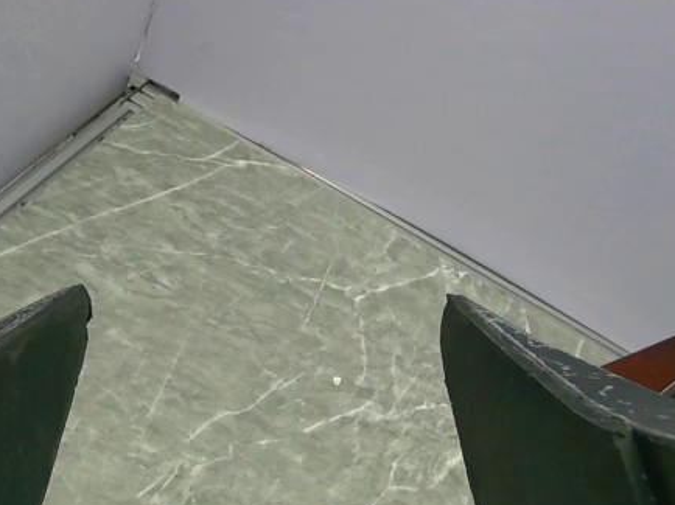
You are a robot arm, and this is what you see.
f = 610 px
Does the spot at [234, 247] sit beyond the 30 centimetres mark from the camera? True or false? True.
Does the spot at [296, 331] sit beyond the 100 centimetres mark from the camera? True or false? False.
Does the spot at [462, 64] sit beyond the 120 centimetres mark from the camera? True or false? False.
